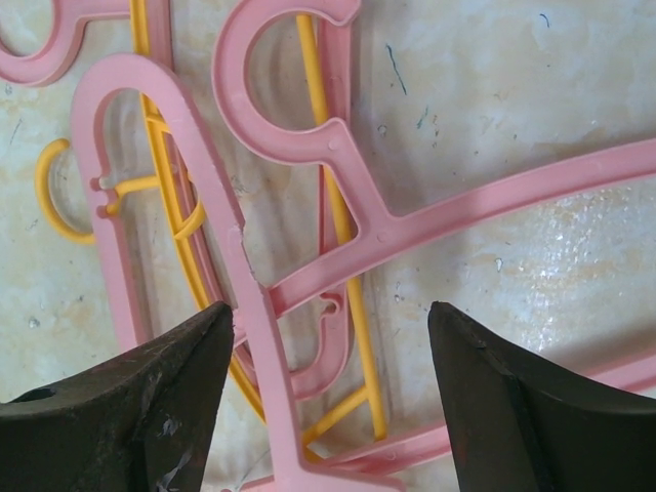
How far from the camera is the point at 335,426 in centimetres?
24.1

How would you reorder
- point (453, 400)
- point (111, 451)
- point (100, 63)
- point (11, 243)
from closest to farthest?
1. point (111, 451)
2. point (453, 400)
3. point (100, 63)
4. point (11, 243)

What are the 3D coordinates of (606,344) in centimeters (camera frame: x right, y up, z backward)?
(13.1, -4.7, -20.2)

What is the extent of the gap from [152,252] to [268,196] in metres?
0.080

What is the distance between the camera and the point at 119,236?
0.243 meters

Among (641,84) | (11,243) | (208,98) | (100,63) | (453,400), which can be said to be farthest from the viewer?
(11,243)

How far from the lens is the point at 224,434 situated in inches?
10.54

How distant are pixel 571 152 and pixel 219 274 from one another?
18.6 centimetres

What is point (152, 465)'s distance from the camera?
8.5 cm

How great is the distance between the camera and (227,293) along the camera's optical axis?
0.248m

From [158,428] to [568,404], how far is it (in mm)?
74

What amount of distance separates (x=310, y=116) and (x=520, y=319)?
142 millimetres

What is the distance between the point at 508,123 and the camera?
19.7 cm

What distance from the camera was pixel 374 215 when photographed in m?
0.200

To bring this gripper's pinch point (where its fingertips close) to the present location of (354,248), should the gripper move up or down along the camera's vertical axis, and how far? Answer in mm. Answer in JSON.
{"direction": "up", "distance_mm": 20}

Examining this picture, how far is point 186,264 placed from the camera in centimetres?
23.7

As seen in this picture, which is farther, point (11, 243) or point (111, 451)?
point (11, 243)

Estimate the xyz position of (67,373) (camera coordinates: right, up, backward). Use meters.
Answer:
(-0.170, -0.083, -0.292)

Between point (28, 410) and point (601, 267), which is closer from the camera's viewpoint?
point (28, 410)

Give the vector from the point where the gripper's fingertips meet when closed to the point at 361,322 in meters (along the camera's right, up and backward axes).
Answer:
(0.015, -0.016, -0.067)

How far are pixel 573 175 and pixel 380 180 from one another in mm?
85

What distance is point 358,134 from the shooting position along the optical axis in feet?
0.710

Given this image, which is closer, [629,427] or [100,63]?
[629,427]

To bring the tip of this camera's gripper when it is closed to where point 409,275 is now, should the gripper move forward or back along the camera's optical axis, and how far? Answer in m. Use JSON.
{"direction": "forward", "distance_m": 0.072}

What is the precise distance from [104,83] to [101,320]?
0.142 metres

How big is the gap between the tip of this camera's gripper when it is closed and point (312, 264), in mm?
61

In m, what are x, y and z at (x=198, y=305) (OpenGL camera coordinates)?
(-0.070, -0.032, -0.242)
